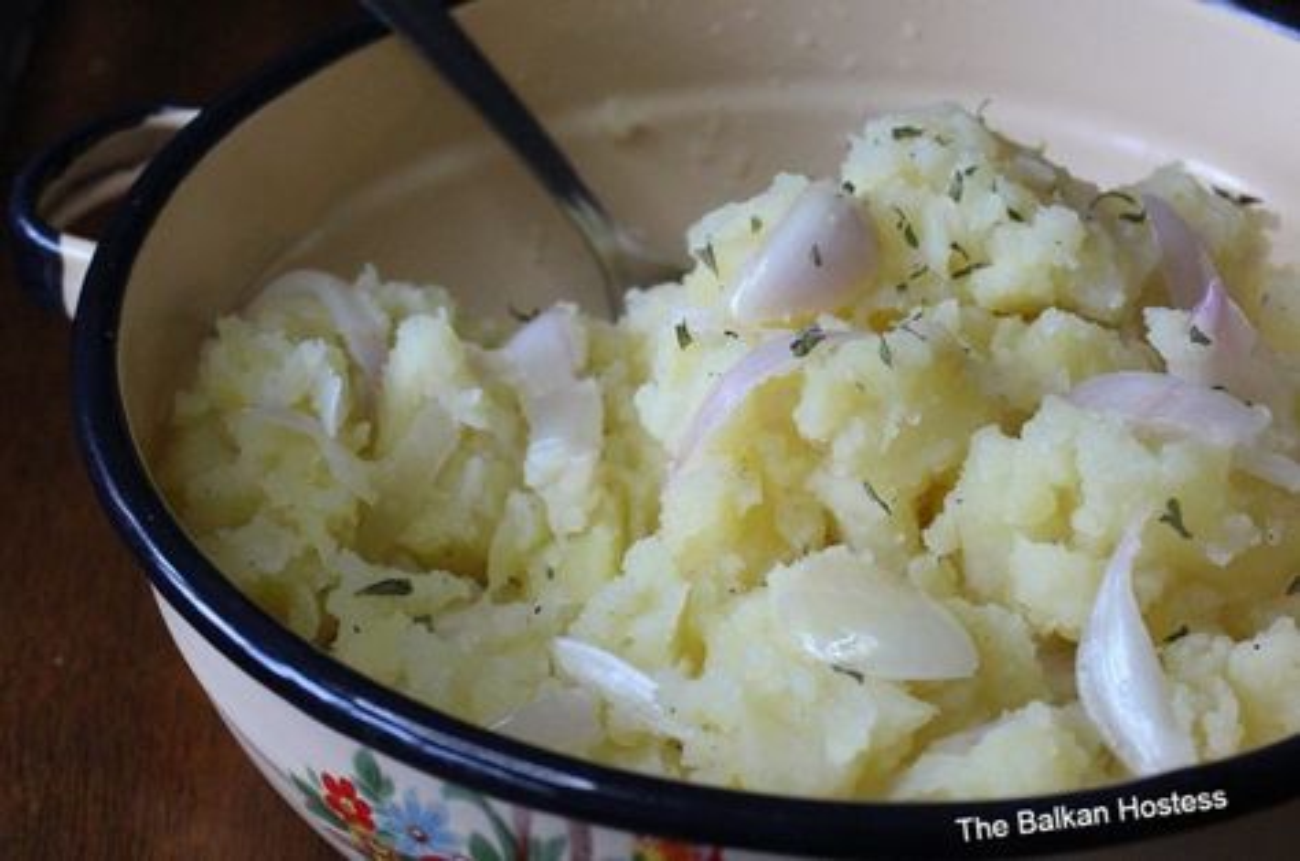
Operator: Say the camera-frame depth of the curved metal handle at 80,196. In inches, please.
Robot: 23.5
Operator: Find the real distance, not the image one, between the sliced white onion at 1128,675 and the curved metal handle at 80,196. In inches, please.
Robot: 10.4
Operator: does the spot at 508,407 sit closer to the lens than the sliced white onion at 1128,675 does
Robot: no
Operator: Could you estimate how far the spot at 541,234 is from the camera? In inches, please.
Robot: 25.8
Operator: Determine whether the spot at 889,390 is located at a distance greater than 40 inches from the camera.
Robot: no
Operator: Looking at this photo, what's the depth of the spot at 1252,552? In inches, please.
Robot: 19.3
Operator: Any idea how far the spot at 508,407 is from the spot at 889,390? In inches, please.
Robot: 3.8
